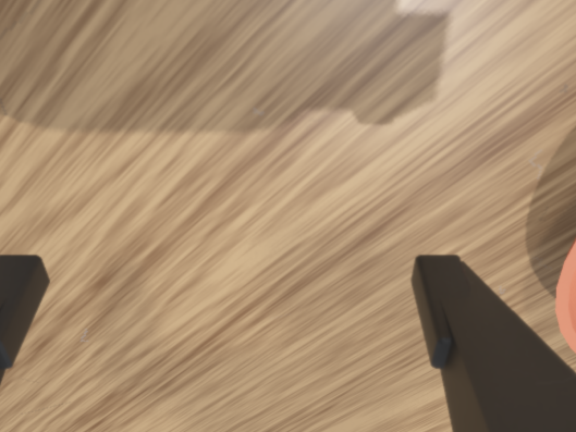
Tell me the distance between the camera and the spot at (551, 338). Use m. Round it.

0.18 m

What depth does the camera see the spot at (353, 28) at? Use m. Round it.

0.12 m

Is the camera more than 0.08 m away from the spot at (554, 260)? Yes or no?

yes

